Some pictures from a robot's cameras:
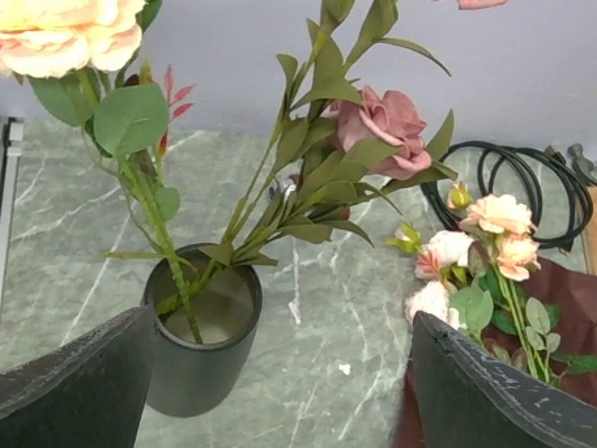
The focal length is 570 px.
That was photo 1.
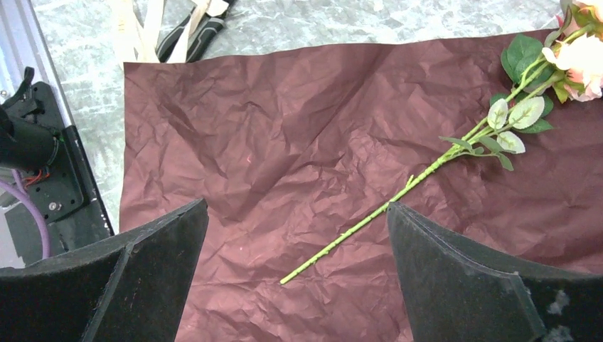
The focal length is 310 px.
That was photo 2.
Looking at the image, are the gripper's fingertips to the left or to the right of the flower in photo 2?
left
